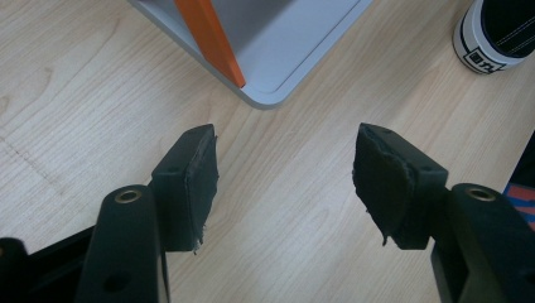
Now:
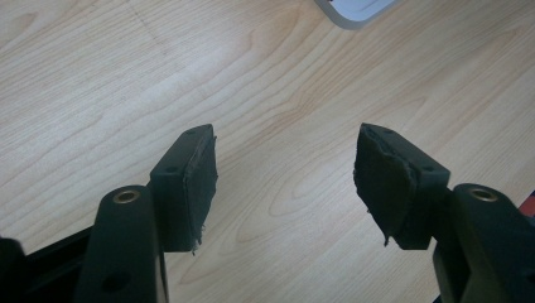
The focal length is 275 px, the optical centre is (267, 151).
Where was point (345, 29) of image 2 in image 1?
[264, 110]
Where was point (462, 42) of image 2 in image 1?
[389, 93]
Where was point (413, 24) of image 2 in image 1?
[336, 86]
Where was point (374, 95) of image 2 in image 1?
[307, 178]
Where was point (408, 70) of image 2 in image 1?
[338, 139]
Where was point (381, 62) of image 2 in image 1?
[309, 138]
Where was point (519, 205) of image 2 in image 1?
hidden
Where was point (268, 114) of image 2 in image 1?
hidden
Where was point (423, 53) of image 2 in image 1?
[351, 116]
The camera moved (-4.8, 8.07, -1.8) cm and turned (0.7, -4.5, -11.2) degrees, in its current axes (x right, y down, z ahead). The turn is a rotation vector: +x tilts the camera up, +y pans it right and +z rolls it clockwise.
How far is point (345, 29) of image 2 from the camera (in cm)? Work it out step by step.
In image 1: (264, 110)
Lens distortion: small
Corrected for the turn = (264, 110) rotated by (-0.7, 4.5, 11.2) degrees = (293, 116)
Disparity in y = 116 - 29 = 87 px
Pixels from centre = 116 - 151 = -35 px
Depth = (focal length * move down - pixels from centre * move ahead) / disparity = (275 * 8.07 - (-35) * (-1.8)) / 87 = (2219.25 - 63) / 87 = 2156.25 / 87 = 24.8 cm
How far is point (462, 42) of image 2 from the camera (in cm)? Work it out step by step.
In image 1: (389, 93)
Lens distortion: small
Corrected for the turn = (389, 93) rotated by (-0.7, 4.5, 11.2) degrees = (425, 122)
Disparity in y = 122 - 42 = 80 px
Pixels from centre = 122 - 151 = -29 px
Depth = (focal length * move down - pixels from centre * move ahead) / disparity = (275 * 8.07 - (-29) * (-1.8)) / 80 = (2219.25 - 52.2) / 80 = 2167.05 / 80 = 27.1 cm
